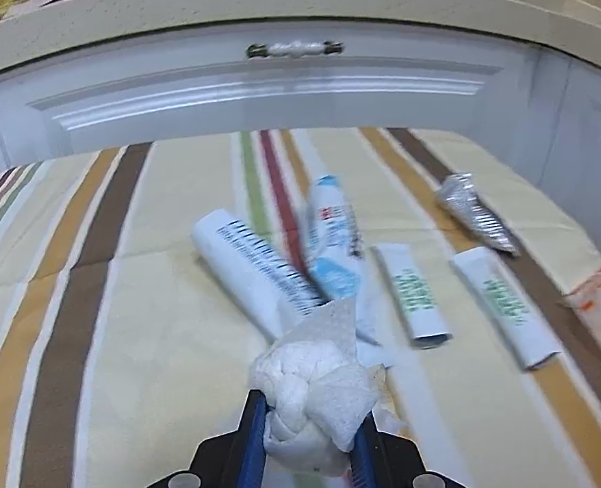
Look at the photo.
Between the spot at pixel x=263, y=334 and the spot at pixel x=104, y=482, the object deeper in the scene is the spot at pixel x=263, y=334.
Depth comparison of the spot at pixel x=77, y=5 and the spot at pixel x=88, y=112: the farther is the spot at pixel x=88, y=112.
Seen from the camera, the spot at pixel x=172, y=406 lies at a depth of 17.5 centimetres.
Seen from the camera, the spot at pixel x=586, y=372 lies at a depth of 18.5 centimetres.
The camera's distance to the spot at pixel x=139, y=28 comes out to 41.4 centimetres.
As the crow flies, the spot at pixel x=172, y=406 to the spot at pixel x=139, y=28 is 42.0 centimetres.
